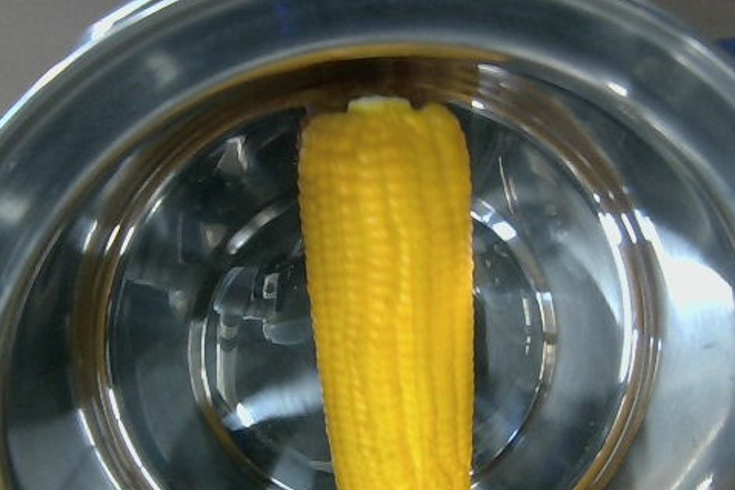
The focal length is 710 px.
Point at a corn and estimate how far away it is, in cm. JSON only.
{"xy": [382, 163], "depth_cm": 18.6}
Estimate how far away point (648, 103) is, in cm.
16.4
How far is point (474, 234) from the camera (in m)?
0.263
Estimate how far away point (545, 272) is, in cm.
26.5
